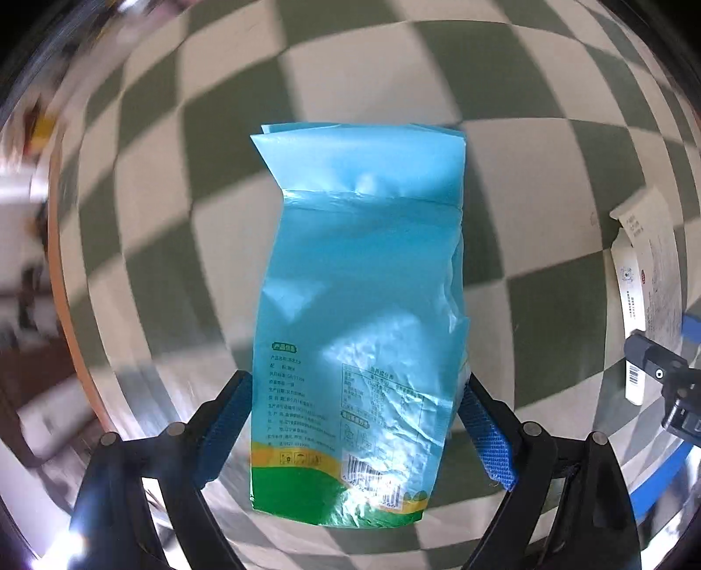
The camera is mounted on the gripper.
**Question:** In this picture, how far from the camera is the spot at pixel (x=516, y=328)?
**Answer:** 13.2 centimeters

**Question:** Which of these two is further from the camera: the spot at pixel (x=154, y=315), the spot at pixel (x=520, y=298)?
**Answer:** The spot at pixel (x=154, y=315)

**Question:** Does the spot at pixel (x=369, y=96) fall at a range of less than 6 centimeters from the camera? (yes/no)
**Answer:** No

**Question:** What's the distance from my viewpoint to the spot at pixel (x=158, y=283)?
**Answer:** 15.8 centimeters

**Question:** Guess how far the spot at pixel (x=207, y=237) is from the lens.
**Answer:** 14.8 centimeters

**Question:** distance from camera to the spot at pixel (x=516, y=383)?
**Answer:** 13.7 centimeters

